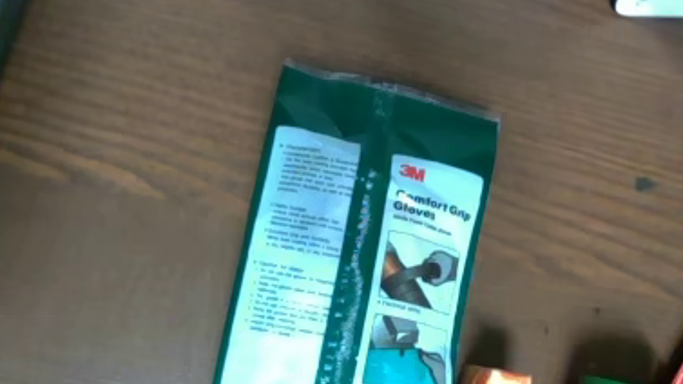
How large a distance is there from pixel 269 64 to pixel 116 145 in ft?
0.36

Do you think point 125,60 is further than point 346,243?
Yes

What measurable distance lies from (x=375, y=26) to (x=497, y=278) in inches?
7.46

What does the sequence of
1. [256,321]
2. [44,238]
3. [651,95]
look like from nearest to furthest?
[256,321], [44,238], [651,95]

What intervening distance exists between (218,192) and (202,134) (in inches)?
1.55

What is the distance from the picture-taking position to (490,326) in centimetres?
37.2

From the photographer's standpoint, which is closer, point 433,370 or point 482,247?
point 433,370

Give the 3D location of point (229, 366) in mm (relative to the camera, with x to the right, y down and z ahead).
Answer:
(-60, 94, 312)

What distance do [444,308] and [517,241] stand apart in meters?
0.08

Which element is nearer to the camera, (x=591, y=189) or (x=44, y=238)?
(x=44, y=238)

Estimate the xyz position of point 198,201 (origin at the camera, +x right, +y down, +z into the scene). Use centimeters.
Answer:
(-8.9, 0.7, 37.2)

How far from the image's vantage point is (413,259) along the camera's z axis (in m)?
0.33

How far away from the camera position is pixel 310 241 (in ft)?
1.07

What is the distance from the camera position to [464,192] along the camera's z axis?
35.2 cm

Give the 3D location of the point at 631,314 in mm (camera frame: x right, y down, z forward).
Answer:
(195, 82, 383)

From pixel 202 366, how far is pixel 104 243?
0.10 meters

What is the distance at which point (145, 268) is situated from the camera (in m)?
0.36

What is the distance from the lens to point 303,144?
0.34 metres

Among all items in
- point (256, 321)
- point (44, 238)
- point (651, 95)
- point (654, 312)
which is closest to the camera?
point (256, 321)

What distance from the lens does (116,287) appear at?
35.5cm

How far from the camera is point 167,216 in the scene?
368mm

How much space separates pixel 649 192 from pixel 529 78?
0.12 meters

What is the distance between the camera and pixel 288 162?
340mm
